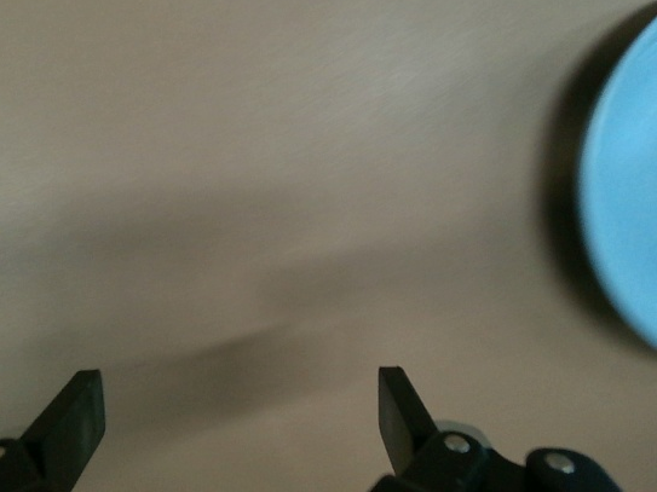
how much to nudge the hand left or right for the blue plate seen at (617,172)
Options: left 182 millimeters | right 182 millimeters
right 182 millimeters
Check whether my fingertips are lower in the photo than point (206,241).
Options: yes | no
yes
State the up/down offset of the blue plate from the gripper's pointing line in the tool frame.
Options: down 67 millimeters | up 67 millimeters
up 67 millimeters
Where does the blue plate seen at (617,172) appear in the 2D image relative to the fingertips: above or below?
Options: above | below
above
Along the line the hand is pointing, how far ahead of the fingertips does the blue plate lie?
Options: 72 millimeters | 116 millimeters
72 millimeters
